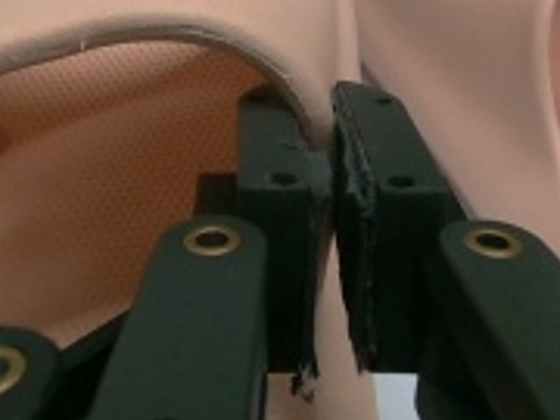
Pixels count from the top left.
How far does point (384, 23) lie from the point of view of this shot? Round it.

Roughly 9 inches from the viewpoint.

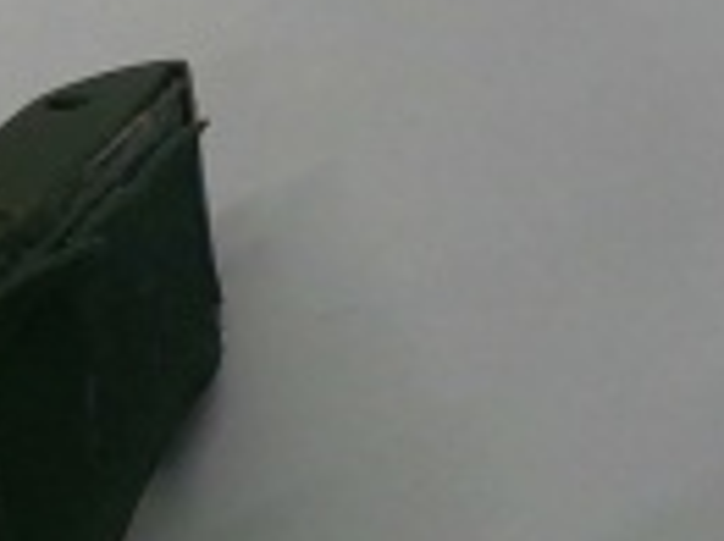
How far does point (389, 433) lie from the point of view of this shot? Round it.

Roughly 4 inches from the viewpoint.

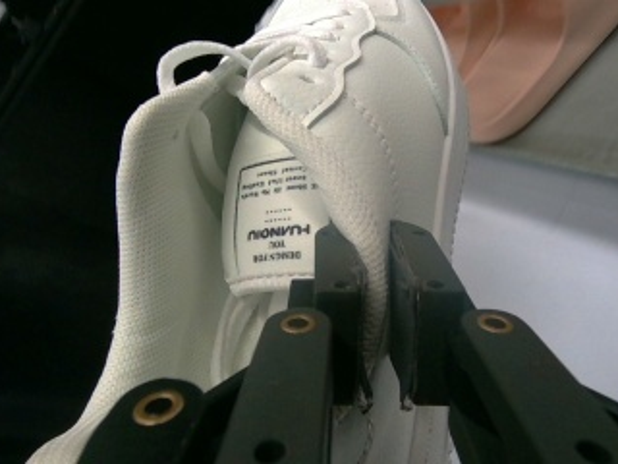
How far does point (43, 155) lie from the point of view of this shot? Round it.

Roughly 46 inches from the viewpoint.

